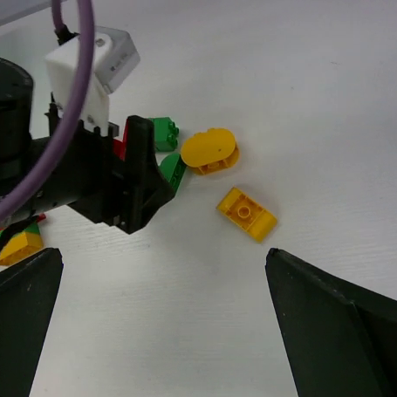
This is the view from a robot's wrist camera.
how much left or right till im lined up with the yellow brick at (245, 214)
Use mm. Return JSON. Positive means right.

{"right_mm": 89}

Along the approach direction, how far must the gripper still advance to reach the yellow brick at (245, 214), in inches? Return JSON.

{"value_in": 6.2}

